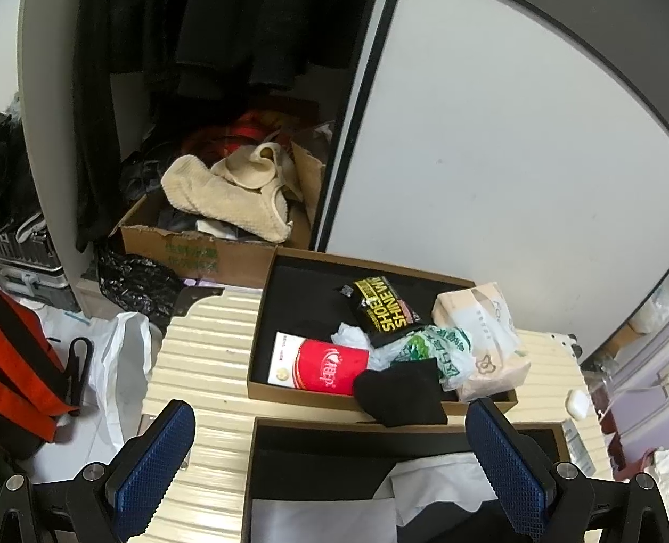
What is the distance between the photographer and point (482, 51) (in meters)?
0.276

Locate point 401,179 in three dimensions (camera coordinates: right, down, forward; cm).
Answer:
(8.3, -11.7, 39.4)

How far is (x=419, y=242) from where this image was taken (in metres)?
0.456

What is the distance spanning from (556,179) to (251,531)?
0.539 metres

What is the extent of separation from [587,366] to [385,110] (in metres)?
0.885

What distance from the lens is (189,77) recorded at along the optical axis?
0.357 meters

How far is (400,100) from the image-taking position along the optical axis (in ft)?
1.078

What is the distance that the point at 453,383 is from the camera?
0.302m

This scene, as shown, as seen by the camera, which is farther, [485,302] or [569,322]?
[569,322]

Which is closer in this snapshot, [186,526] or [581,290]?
[186,526]

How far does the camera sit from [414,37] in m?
0.277

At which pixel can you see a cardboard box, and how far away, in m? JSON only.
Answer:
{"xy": [198, 254], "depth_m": 0.574}

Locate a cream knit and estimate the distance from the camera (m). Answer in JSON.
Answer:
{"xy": [225, 192], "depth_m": 0.543}

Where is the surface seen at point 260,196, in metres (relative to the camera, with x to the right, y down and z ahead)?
(-0.130, -0.134, 0.562)

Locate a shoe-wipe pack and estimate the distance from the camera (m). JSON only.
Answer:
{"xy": [379, 305], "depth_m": 0.390}

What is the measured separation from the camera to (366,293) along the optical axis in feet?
1.325

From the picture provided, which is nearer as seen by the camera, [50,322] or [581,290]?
[581,290]

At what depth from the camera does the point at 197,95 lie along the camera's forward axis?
1.236ft

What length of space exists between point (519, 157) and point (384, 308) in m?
0.265

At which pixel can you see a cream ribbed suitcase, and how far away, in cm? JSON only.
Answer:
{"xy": [198, 365], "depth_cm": 33.1}

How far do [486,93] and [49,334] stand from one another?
3.125 ft

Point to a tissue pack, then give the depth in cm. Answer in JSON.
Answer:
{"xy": [480, 339], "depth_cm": 33.5}

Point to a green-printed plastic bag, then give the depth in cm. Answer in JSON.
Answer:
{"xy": [438, 353], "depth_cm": 32.6}
